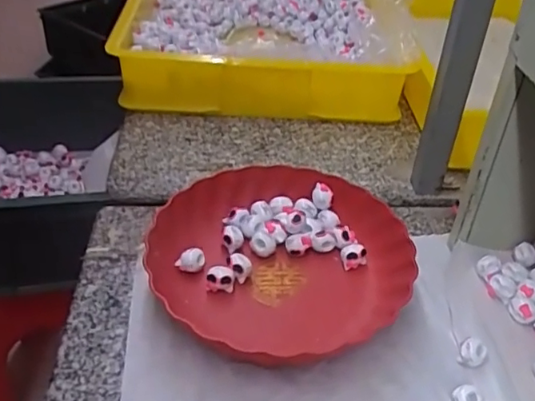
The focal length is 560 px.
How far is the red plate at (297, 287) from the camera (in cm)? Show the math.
Edge pixels: (142, 265), (416, 265)
True size ≈ 26.3 cm
Apparent size = 416 - 142 = 274 px
Depth = focal length * true size / apparent size = 560 * 26.3 / 274 = 53.8 cm
